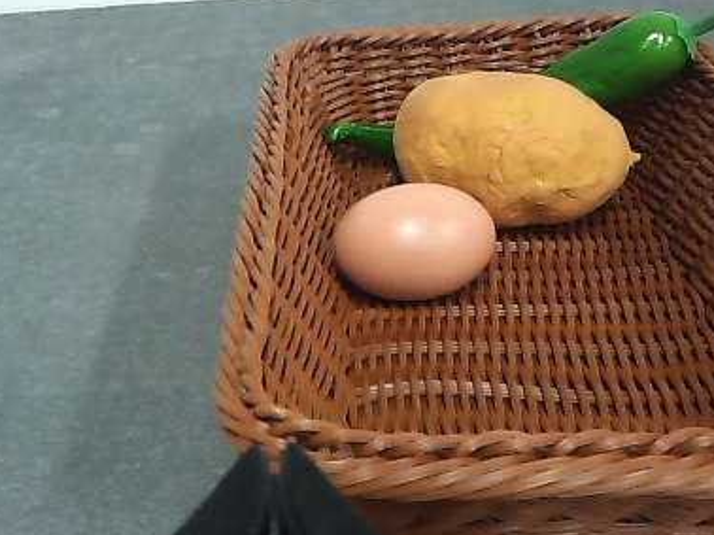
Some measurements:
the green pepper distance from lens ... 37 cm
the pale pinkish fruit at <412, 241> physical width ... 4 cm
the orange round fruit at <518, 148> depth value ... 32 cm
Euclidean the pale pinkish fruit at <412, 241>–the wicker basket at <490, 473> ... 13 cm
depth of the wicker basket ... 19 cm
